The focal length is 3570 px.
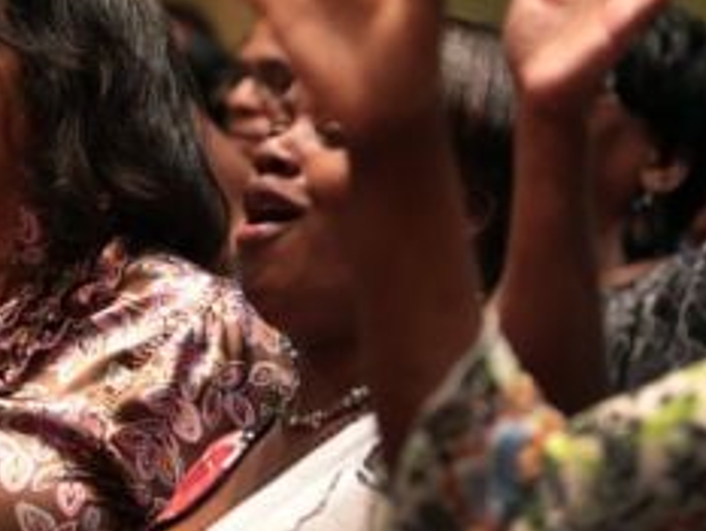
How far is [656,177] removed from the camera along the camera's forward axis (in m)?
4.05

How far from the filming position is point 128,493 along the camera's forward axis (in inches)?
122

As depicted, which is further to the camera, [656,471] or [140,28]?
[140,28]

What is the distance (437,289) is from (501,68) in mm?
829

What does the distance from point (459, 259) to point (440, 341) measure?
0.05 meters

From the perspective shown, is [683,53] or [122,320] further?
[683,53]

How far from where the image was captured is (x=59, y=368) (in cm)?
316

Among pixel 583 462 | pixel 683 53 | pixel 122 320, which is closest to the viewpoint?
pixel 583 462

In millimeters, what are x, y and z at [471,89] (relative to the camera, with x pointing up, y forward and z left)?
(143, 2918, -96)

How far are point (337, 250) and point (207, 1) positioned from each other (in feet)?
16.4

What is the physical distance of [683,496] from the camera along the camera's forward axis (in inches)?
81.9

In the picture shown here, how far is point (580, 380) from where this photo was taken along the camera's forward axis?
7.64 feet

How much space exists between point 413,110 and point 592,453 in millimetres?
223

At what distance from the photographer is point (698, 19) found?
13.5ft

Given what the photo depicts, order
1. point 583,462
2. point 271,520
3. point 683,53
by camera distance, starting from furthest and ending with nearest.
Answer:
1. point 683,53
2. point 271,520
3. point 583,462

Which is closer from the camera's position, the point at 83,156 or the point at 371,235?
the point at 371,235

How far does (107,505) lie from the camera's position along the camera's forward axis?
10.1 feet

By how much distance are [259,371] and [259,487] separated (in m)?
0.43

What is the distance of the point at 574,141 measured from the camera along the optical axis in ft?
7.48

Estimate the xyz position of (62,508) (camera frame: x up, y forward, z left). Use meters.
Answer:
(-0.21, 3.07, 0.25)

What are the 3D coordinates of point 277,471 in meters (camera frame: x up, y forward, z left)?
(-0.16, 2.78, 0.06)

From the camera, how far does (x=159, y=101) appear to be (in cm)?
336

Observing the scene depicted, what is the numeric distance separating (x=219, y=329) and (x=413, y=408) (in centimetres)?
106
